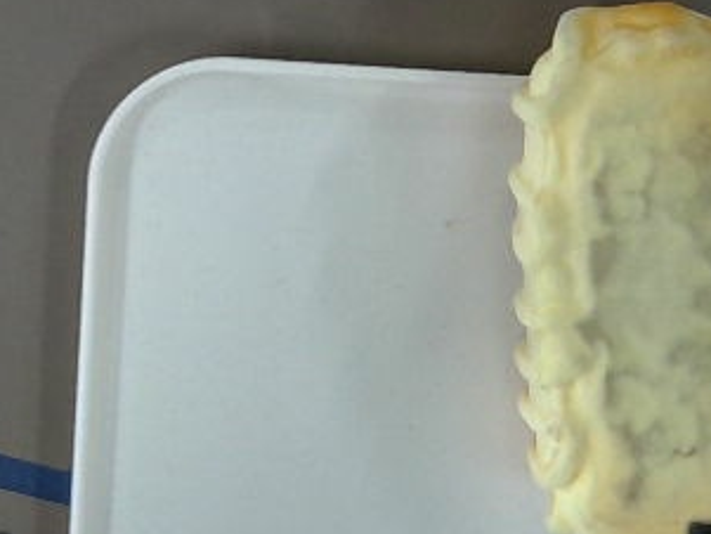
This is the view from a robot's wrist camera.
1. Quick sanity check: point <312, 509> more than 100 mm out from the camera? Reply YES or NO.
YES
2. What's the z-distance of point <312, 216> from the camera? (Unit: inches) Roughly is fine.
12 in
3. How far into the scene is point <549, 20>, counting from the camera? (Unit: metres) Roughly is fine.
0.30 m
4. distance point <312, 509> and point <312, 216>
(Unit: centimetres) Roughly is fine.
9 cm
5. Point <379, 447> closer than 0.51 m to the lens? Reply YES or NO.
YES
